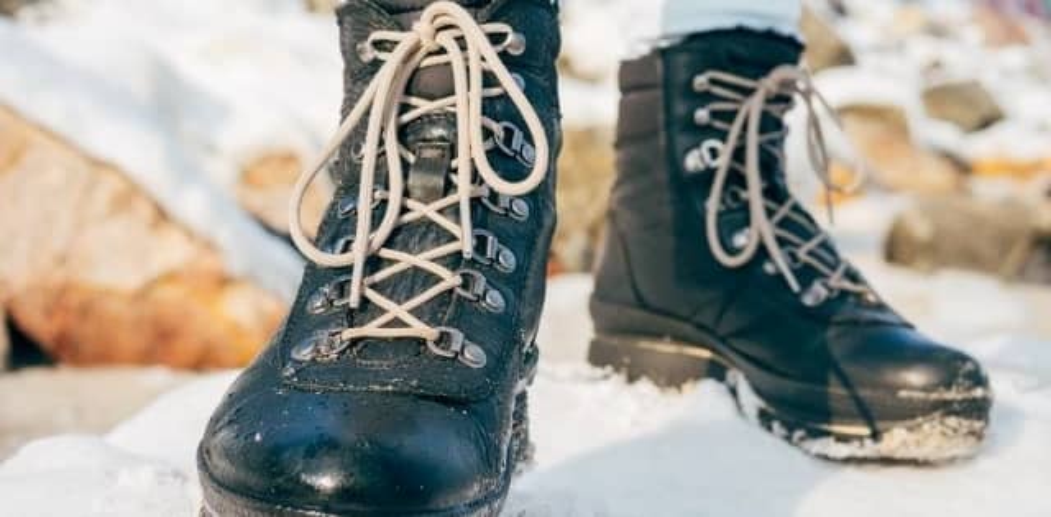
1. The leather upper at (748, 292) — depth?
It's roughly 946 millimetres from the lens.
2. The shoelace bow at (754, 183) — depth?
It's roughly 944 millimetres from the lens.
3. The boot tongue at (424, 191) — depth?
It's roughly 747 millimetres from the lens.
